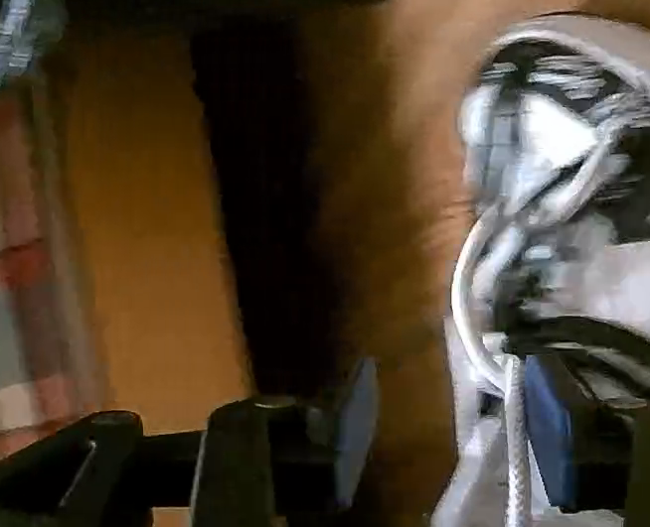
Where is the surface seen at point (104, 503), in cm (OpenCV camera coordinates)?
(-2.4, 2.6, 7.5)

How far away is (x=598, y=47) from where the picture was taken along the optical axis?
8.92 inches

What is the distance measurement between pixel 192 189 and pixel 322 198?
0.120 m

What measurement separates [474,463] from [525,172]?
98mm

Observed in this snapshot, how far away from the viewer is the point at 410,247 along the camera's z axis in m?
0.490

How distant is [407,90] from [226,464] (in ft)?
1.362

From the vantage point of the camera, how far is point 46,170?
1.813 feet

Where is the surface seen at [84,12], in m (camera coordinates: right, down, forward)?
(-0.131, -0.129, 0.364)

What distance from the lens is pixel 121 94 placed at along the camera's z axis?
1.960 ft

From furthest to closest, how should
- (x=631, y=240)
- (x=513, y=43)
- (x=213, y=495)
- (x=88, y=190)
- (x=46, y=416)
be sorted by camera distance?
1. (x=88, y=190)
2. (x=46, y=416)
3. (x=513, y=43)
4. (x=631, y=240)
5. (x=213, y=495)

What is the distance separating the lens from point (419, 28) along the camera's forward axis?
443 mm

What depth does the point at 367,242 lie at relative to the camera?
56.3 centimetres

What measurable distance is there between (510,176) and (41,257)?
398 millimetres

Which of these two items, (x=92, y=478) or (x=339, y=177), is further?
(x=339, y=177)

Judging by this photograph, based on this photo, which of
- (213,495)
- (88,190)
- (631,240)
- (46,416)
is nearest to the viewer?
(213,495)

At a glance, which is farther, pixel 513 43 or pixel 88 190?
pixel 88 190

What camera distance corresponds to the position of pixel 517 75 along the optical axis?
25.2 cm

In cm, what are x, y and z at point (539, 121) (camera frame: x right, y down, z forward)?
(7.2, -4.8, 23.9)

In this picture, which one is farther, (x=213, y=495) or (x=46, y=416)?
(x=46, y=416)

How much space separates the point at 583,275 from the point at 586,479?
131 mm

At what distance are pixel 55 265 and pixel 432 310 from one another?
0.280m

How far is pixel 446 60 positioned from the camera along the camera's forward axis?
41.4 cm

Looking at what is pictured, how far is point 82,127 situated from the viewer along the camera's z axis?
577 millimetres
